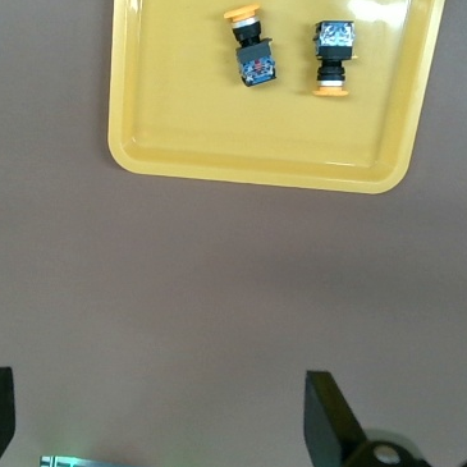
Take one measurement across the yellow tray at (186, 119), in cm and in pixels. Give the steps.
Physical span ≈ 33.1 cm
Opposite edges: (113, 35), (429, 69)
Apparent span = √((429 − 113)² + (69 − 35)²) = 318 px
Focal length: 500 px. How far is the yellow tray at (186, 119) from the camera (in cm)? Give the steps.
Distance from the camera = focal length × physical span ÷ apparent span = 500 × 33.1 ÷ 318 = 52.0 cm
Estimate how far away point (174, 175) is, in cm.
54.9
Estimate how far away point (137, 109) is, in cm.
55.1
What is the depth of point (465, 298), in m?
0.629
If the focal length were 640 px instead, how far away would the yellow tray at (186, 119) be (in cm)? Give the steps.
Distance from the camera = focal length × physical span ÷ apparent span = 640 × 33.1 ÷ 318 = 66.6 cm
